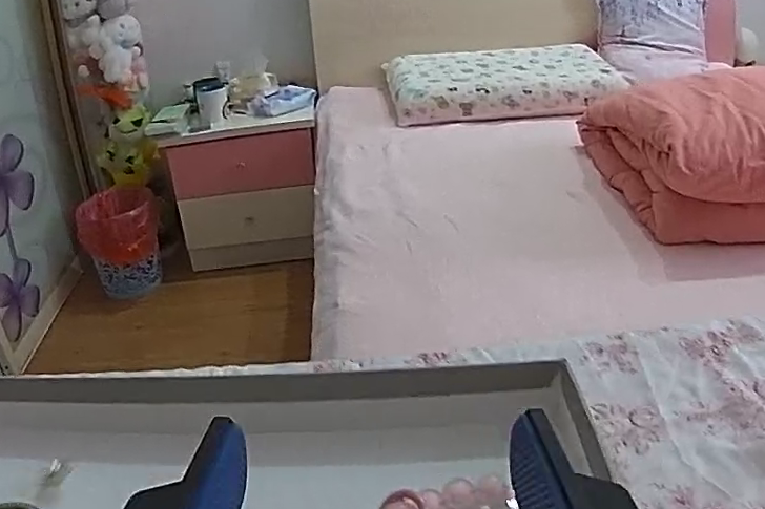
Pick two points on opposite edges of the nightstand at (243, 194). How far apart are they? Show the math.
True size ≈ 47.0 cm
Opposite edges: (234, 113), (252, 263)
Size in pixels = √((252 − 234)² + (263 − 113)²) = 151 px
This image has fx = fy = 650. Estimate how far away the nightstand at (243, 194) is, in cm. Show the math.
Distance = focal length × true size ÷ size in pixels = 650 × 47.0 ÷ 151 = 202.3 cm
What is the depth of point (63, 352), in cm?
168.2
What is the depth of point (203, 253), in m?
1.996
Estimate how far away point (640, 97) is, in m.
1.179
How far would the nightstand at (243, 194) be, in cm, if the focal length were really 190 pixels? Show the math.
Distance = focal length × true size ÷ size in pixels = 190 × 47.0 ÷ 151 = 59.1 cm
